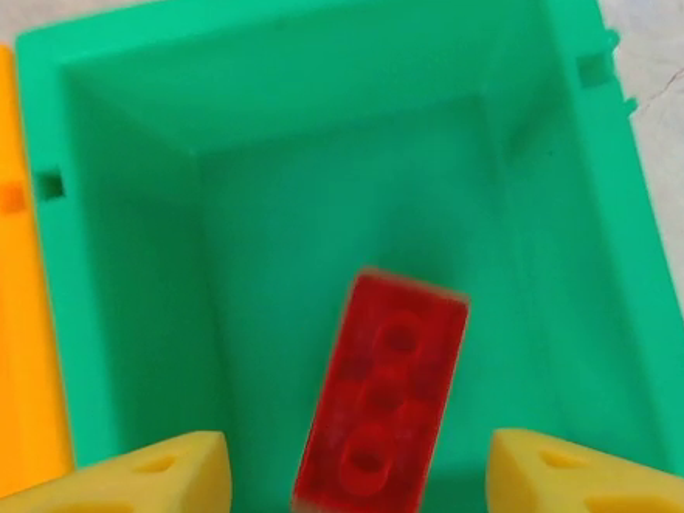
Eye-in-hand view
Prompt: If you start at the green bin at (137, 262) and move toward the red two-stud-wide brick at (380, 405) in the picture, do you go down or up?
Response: down

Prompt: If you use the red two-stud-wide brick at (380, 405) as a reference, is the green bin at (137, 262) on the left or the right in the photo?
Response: left

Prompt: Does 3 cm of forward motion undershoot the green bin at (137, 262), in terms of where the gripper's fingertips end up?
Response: yes

